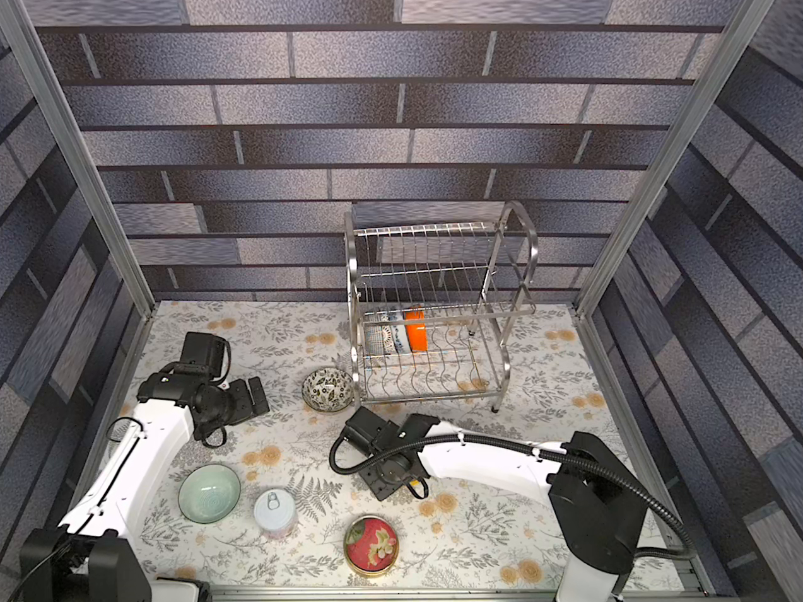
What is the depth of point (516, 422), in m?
1.013
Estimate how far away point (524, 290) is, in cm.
81.7
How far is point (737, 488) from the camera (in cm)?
78.6
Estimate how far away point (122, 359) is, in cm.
117.2
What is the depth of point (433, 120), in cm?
90.8
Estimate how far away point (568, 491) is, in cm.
46.2
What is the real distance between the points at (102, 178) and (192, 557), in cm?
80.2
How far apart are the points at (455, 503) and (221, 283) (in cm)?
79.5
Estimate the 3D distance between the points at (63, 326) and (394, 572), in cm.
79.1
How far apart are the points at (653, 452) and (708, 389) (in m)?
0.226
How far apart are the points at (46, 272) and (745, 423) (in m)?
1.263
